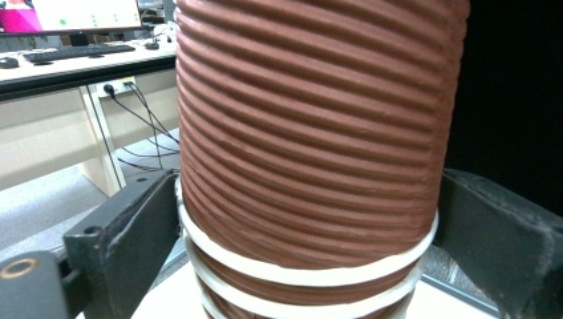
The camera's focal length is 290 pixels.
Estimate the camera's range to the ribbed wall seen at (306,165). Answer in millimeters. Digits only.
51
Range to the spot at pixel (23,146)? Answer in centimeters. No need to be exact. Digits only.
111
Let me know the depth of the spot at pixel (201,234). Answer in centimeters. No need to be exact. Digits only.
7
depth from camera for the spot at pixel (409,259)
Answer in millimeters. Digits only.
64
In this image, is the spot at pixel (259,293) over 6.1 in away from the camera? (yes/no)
no
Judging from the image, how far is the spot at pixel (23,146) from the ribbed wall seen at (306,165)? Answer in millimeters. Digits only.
1461
